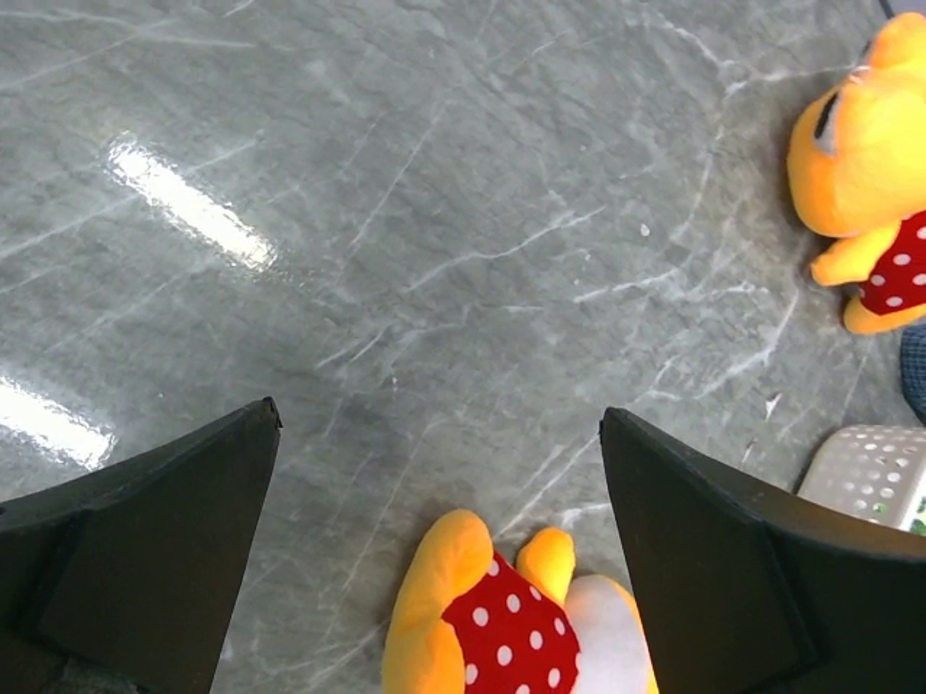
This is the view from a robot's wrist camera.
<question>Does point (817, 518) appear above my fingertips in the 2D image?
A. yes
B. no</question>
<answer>B</answer>
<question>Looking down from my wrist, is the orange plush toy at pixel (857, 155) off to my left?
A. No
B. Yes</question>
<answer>A</answer>
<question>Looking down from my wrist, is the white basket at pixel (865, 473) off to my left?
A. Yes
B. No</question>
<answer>B</answer>
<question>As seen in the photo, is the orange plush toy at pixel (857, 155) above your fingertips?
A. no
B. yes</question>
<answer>B</answer>
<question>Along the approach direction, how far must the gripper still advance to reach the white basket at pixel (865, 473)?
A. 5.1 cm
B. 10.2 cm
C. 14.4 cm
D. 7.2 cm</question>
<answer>B</answer>
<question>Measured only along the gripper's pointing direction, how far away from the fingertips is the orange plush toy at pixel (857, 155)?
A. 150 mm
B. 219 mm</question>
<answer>B</answer>
